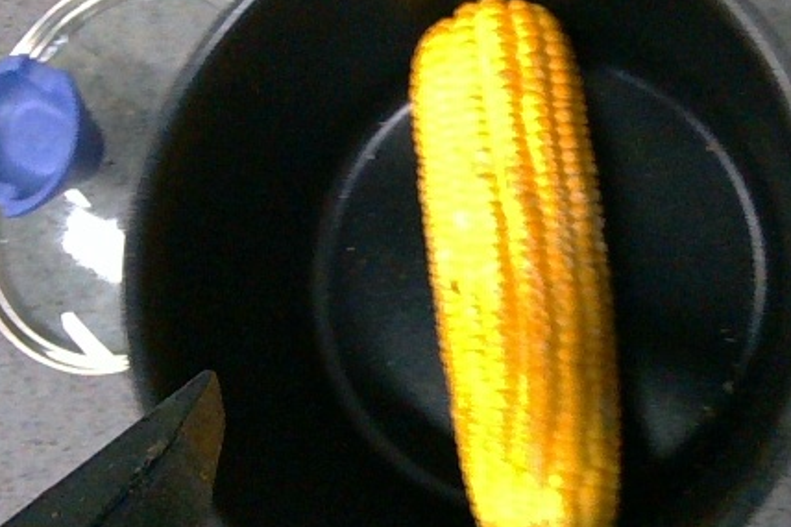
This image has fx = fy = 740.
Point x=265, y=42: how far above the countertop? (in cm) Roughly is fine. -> Around 7 centimetres.
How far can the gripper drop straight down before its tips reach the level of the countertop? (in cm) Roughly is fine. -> Around 14 centimetres.
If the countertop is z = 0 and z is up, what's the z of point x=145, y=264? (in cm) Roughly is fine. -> Around 8 centimetres.
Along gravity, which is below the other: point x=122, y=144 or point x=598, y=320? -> Point x=122, y=144.
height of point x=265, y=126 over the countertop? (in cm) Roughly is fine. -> Around 5 centimetres.
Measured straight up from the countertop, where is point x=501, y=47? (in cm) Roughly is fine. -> Around 5 centimetres.
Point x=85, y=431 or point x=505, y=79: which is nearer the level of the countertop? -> Point x=85, y=431.
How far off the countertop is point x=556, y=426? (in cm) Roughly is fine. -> Around 5 centimetres.
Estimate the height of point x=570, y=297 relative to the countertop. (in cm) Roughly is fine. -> Around 5 centimetres.
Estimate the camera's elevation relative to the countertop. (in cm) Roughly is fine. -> Around 24 centimetres.
